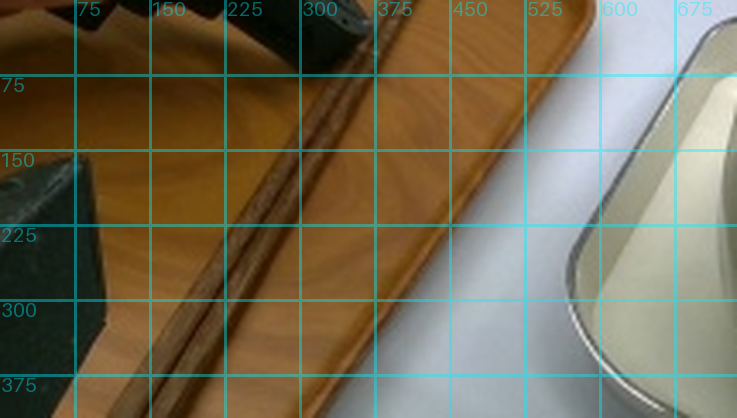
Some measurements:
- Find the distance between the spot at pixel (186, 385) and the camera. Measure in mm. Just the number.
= 173
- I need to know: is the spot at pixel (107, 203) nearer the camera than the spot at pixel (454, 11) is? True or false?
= True
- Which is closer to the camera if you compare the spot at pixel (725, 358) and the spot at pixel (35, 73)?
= spot at pixel (725, 358)
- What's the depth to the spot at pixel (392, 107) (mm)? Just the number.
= 229
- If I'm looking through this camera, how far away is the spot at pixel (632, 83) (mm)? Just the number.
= 237
